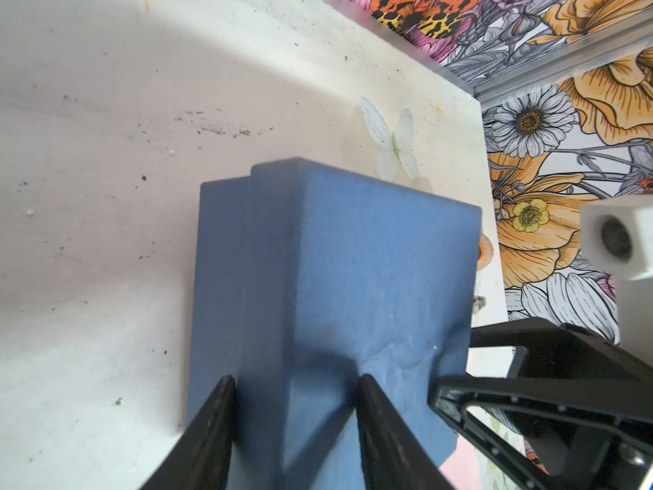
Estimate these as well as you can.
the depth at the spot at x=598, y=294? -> 53.8 centimeters.
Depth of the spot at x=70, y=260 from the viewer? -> 10.9 centimeters.
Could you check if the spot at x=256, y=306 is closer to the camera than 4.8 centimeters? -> No.
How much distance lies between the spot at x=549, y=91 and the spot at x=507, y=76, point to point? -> 7.5 centimeters.
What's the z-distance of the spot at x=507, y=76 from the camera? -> 55.1 centimeters.
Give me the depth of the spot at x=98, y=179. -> 11.8 centimeters.
